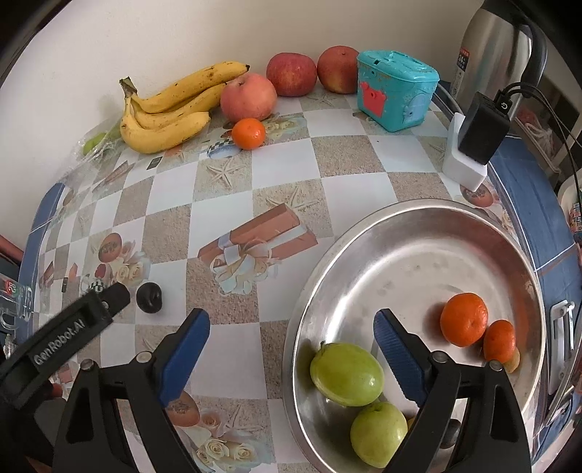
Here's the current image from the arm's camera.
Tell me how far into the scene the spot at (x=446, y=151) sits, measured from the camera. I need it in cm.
19.0 centimetres
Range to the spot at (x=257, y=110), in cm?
22.3 centimetres
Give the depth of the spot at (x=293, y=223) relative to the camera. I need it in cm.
18.8 centimetres
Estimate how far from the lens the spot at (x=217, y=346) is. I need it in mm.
158 millimetres
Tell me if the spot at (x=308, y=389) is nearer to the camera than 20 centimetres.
yes
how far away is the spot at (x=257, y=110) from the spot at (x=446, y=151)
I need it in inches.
8.8 inches
